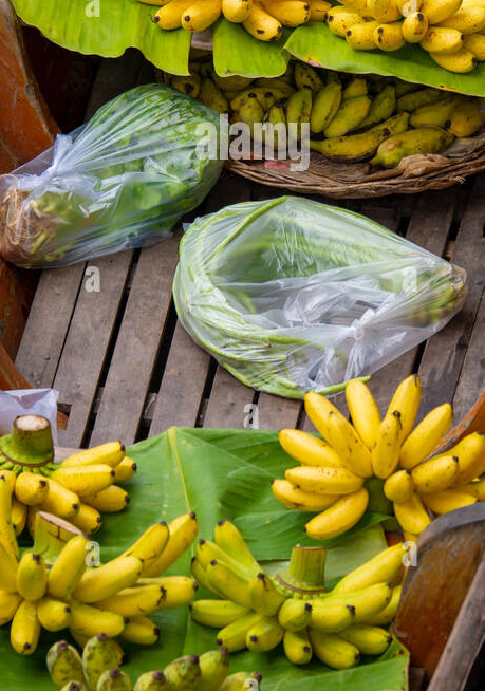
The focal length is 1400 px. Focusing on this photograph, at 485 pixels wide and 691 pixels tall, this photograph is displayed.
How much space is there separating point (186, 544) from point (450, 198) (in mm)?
1572

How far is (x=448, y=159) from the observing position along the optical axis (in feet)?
13.2

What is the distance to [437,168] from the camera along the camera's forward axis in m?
4.03

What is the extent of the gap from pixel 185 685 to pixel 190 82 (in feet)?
6.44

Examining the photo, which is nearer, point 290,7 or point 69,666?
point 69,666

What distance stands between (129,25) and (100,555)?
154 cm

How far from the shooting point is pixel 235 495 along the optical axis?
3.50m

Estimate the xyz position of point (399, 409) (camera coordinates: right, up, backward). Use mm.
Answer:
(383, -154, -3445)

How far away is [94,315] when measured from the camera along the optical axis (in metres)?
4.14

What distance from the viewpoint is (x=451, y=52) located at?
3.82m

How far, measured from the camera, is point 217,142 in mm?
4127

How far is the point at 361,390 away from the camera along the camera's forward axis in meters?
3.52

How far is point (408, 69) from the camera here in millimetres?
3831

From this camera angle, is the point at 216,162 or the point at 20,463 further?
the point at 216,162

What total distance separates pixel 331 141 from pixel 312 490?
3.80 feet

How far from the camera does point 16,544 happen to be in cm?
333

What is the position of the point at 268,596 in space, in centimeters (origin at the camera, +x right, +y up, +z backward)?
(6, -55, -316)

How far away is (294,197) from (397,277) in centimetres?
42

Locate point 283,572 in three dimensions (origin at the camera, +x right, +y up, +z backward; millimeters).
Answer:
(94, -513, -3268)

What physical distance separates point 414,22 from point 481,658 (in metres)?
1.72

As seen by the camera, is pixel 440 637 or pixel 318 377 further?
pixel 318 377
